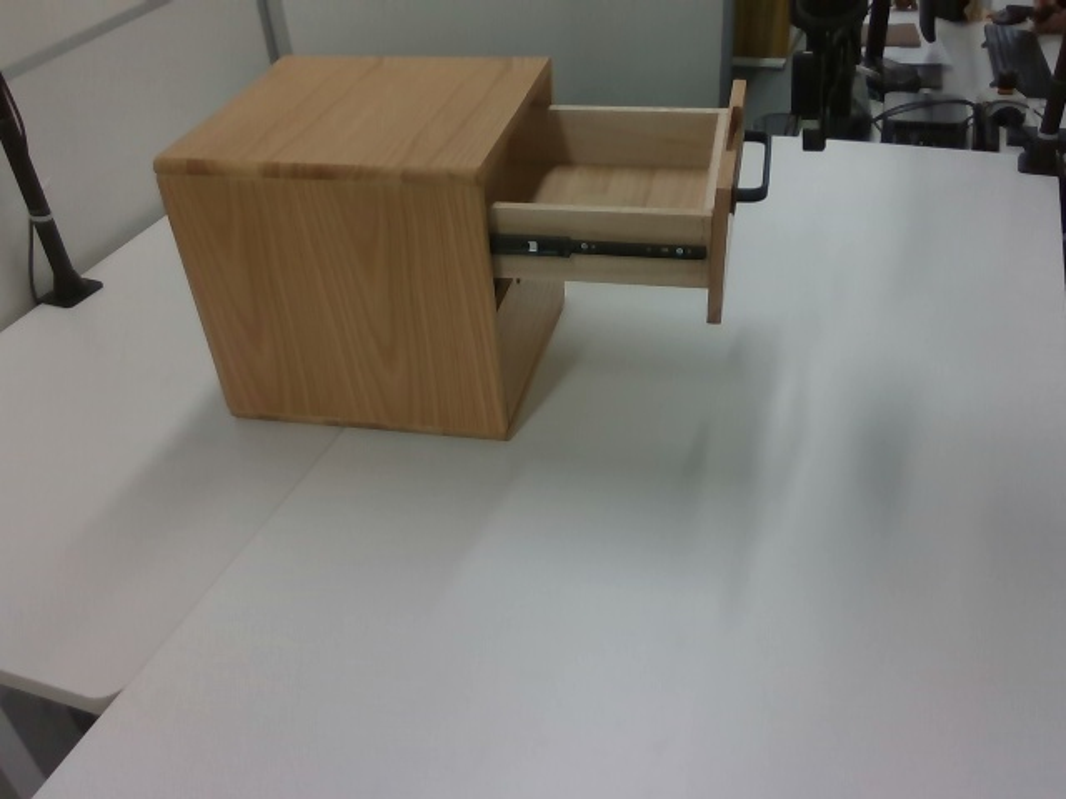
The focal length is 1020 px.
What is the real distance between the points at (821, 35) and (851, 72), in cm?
10.2
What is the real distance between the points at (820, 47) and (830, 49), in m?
0.011
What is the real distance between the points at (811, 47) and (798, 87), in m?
0.044
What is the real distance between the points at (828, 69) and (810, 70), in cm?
4.2
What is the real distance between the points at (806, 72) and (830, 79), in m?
0.039
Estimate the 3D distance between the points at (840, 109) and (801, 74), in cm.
13.7
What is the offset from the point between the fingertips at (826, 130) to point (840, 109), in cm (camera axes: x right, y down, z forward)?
2.1, -2.9, 2.4
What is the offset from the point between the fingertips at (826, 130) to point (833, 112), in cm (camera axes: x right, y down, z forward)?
1.6, -2.7, 3.0
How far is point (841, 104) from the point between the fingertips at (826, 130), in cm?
4.5
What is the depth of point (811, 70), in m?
0.950
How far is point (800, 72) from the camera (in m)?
0.956
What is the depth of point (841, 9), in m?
0.943
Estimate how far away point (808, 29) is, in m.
0.962
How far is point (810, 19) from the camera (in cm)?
95.6
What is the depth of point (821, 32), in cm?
95.7
